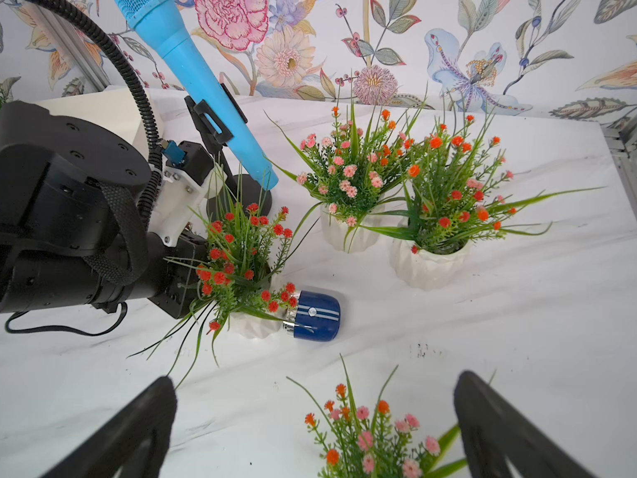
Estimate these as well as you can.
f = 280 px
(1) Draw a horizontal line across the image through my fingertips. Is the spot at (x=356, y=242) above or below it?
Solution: above
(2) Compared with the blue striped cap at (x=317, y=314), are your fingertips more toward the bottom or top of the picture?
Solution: bottom
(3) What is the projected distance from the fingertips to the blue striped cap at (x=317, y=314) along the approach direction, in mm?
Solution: 207
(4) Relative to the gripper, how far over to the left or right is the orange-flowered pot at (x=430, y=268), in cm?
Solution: right by 14.2
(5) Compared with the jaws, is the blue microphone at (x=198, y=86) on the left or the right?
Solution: left
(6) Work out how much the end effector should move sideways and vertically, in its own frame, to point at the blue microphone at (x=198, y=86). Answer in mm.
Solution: left by 120 / up by 91
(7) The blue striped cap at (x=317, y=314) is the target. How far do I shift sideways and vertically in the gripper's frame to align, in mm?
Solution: right by 5 / down by 144
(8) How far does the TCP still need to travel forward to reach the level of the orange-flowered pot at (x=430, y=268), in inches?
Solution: 8.8
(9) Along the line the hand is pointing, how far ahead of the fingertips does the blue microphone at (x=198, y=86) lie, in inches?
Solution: 10.2
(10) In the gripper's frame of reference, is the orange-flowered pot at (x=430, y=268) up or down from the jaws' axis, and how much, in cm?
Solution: down by 9.2
